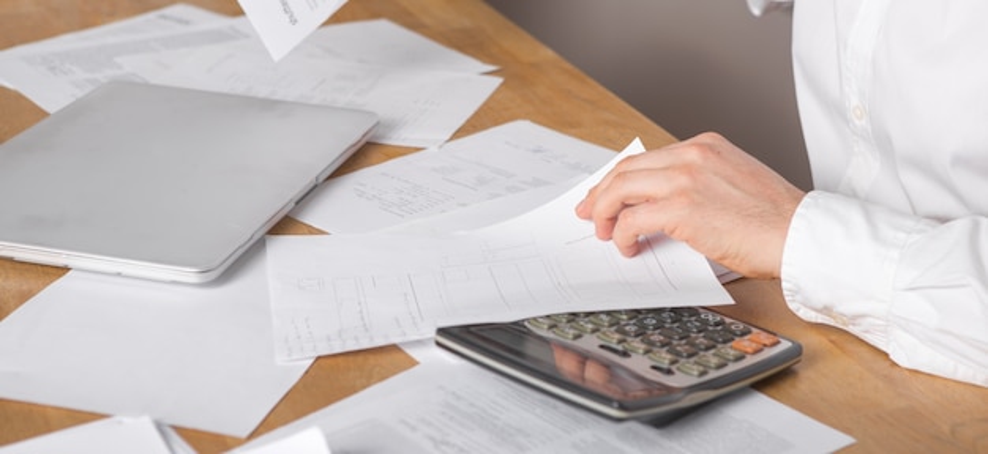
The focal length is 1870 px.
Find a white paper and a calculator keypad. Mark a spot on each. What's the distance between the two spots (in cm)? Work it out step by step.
White paper: pixel (469, 278), depth ~ 108.6 cm
Calculator keypad: pixel (663, 339), depth ~ 101.1 cm
Gap across the image ~ 11.0 cm
Depth gap = 108.6 - 101.1 = 7.5 cm
Straight-line distance = sqrt(gap across the image**2 + depth gap**2) = sqrt(11.0**2 + 7.5**2) = 13.3 cm
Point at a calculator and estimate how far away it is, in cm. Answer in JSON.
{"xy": [628, 358], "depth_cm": 98.9}
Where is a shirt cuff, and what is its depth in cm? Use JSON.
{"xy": [843, 264], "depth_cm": 104.3}
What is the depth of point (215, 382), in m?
0.99
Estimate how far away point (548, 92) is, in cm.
145.2
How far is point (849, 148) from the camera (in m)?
1.25
